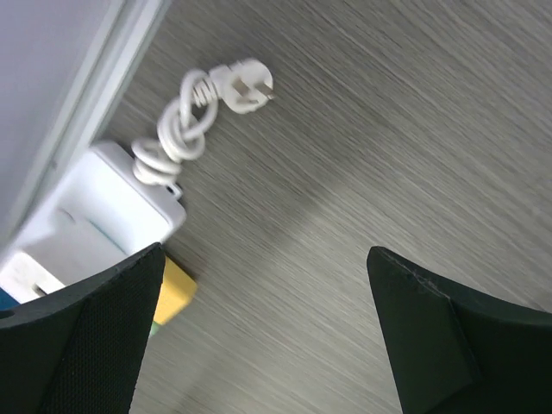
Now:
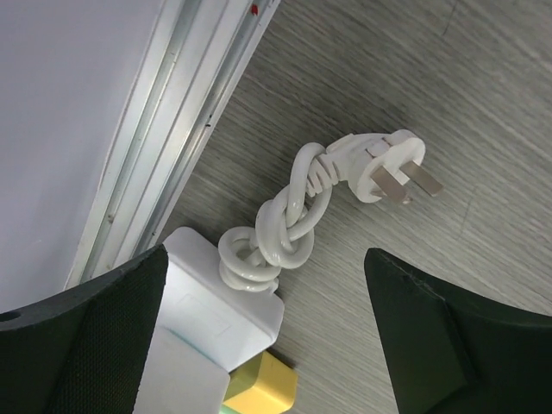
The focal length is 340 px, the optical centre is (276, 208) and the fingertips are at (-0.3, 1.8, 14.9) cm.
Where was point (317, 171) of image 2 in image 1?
[201, 86]
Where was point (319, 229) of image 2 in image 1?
[211, 146]
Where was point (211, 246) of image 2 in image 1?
[129, 157]
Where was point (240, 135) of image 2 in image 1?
[156, 71]
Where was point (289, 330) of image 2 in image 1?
[190, 241]
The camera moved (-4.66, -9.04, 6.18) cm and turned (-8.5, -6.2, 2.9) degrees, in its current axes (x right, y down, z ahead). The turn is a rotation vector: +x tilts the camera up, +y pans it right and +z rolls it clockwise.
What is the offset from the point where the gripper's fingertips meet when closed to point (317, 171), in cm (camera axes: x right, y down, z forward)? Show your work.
Match in image 1: (201, 86)
Lens distortion: small
With the camera's turn undone = (201, 86) rotated by (8.5, 6.2, -2.9) degrees = (228, 32)
Shift in y = 32 − 171 = -139 px
Pixels from centre = 32 − 208 = -176 px
Depth = (focal length × move down − pixels from centre × move ahead) ÷ shift = (340 × (-9.04) − (-176) × 6.18) ÷ (-139) = (-3073.6 − (-1087.68)) ÷ (-139) = -1985.92 ÷ (-139) = 14.3 cm
Right of the camera = (x − centre x) × depth ÷ focal length = (317 − 276) × 14.3 ÷ 340 = 1.7 cm
Down from the camera = (y − centre y) × depth ÷ focal length = (171 − 208) × 14.3 ÷ 340 = -1.6 cm
Offset = (right, down, depth) − fingertips = (1.7, -1.6, 14.3) − (-0.3, 1.8, 14.9) = (2.0, -3.4, -0.6) cm
Is that point where the fingertips would close? no
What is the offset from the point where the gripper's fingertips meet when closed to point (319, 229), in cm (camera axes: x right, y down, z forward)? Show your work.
Match in image 1: (211, 146)
Lens distortion: small
With the camera's turn undone = (211, 146) rotated by (8.5, 6.2, -2.9) degrees = (242, 96)
Shift in y = 96 − 229 = -133 px
Pixels from centre = 96 − 208 = -112 px
Depth = (focal length × move down − pixels from centre × move ahead) ÷ shift = (340 × (-9.04) − (-112) × 6.18) ÷ (-133) = (-3073.6 − (-692.16)) ÷ (-133) = -2381.44 ÷ (-133) = 17.9 cm
Right of the camera = (x − centre x) × depth ÷ focal length = (319 − 276) × 17.9 ÷ 340 = 2.3 cm
Down from the camera = (y − centre y) × depth ÷ focal length = (229 − 208) × 17.9 ÷ 340 = 1.1 cm
Offset = (right, down, depth) − fingertips = (2.3, 1.1, 17.9) − (-0.3, 1.8, 14.9) = (2.6, -0.7, 3.0) cm
Is that point where the fingertips would close? no
